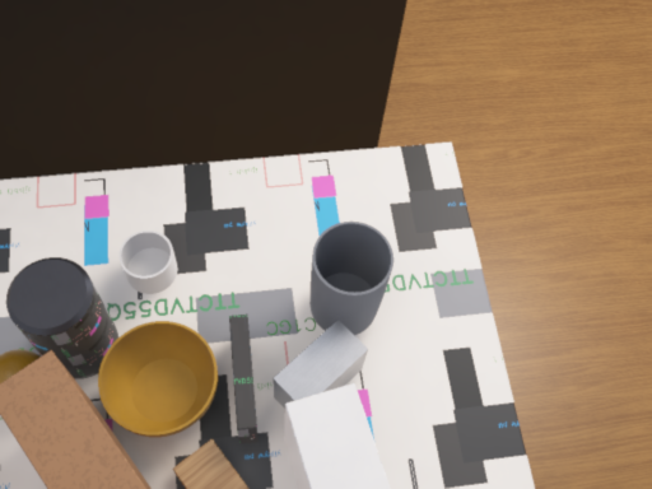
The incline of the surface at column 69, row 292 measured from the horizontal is 0 deg.
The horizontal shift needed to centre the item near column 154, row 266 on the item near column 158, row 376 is 12 cm.
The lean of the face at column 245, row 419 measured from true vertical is 90 deg.
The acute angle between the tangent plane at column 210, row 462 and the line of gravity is 90 deg.
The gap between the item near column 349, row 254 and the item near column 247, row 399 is 6 cm.
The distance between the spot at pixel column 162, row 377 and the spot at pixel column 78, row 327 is 12 cm.
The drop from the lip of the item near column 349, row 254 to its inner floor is 10 cm.
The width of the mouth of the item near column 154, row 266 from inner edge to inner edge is 4 cm.
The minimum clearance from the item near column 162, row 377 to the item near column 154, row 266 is 5 cm.
